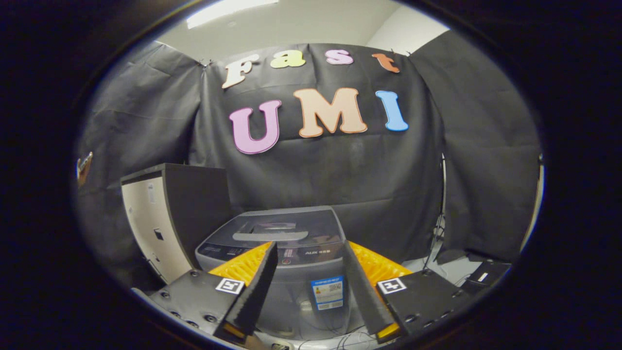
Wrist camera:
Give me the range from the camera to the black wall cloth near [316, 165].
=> 70.6 cm.
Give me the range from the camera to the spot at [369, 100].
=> 69.5 cm.
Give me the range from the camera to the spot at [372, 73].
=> 69.6 cm.
